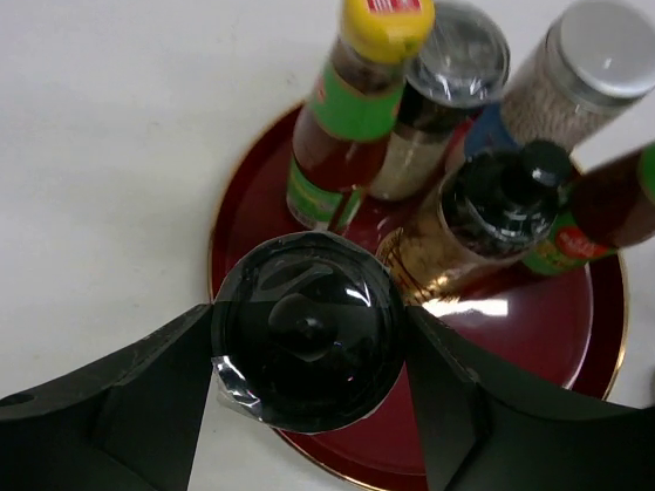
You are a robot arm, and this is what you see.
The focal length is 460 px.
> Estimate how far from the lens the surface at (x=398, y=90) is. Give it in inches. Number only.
7.6
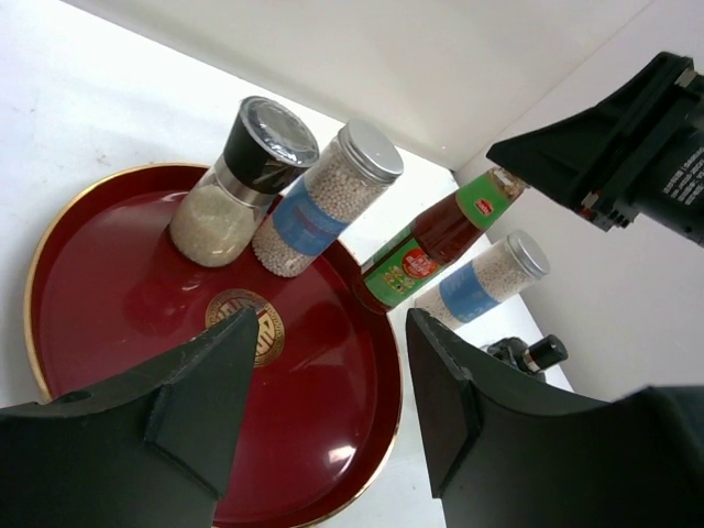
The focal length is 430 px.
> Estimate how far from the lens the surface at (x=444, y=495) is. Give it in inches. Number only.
3.7
